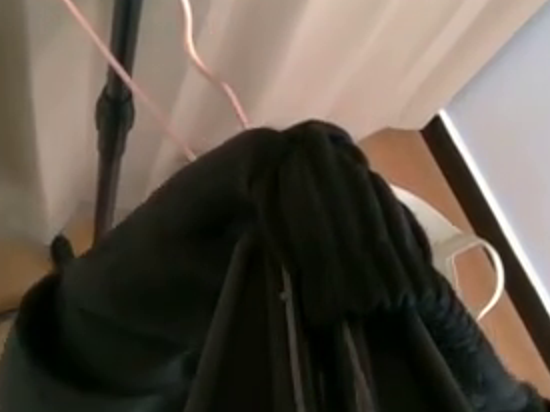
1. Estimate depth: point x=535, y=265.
152.5 cm.
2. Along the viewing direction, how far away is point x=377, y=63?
128.1 cm.
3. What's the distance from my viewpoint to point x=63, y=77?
87.9 cm.
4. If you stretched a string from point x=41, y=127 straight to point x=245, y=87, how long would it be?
35.1 cm.
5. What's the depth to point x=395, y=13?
111.6 cm.
